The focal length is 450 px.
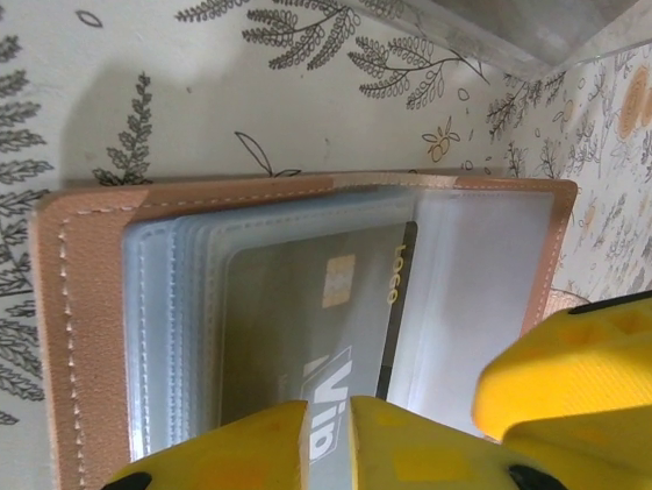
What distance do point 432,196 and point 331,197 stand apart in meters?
0.033

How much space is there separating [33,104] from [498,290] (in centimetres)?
13.9

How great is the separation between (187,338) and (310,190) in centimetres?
3.9

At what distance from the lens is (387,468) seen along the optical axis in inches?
2.48

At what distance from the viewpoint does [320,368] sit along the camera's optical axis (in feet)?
0.323

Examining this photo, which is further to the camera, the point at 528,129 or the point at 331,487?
the point at 528,129

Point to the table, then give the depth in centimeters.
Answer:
[15,103], 5.9 centimeters

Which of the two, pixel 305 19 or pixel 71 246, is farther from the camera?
pixel 305 19

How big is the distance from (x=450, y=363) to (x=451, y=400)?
1.6 cm

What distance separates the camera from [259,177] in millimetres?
91

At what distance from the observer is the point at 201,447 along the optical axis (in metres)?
0.070

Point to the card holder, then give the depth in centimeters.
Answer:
(85, 359), 7.0 centimeters

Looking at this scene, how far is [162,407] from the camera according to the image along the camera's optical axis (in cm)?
7.8

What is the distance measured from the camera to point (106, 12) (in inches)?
2.50

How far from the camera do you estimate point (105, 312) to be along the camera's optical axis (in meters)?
0.070

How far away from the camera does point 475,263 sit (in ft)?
0.457

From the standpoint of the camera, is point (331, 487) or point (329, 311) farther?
point (331, 487)

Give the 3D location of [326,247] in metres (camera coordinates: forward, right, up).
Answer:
(0.089, 0.000, 0.000)

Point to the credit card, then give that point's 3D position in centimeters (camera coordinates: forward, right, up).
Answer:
(294, 312), at (8.8, -0.6, -1.3)

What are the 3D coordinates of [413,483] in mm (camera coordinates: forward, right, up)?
(60, 12, -32)
